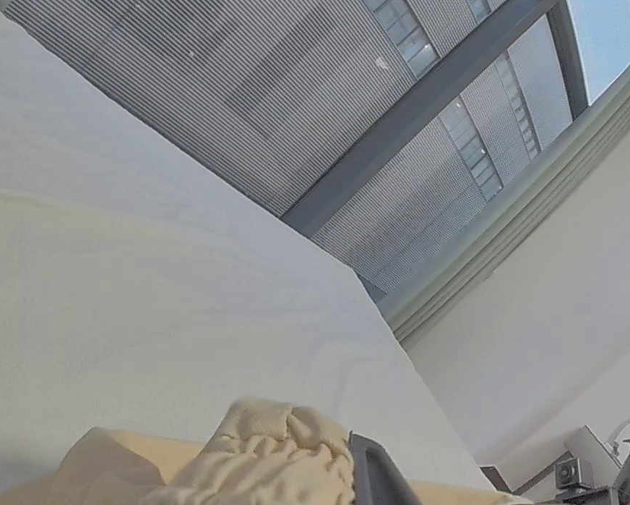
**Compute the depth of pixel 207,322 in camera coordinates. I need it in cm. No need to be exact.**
Depth: 57 centimeters.

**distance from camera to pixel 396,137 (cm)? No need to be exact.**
It's roughly 145 centimeters from the lens.

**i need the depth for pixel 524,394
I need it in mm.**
The camera is 1827 millimeters from pixel 524,394.

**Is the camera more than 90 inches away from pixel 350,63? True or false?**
False

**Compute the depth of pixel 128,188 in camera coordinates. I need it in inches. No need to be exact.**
Its depth is about 27 inches.

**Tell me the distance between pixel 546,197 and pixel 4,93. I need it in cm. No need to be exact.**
Approximately 229 centimeters.

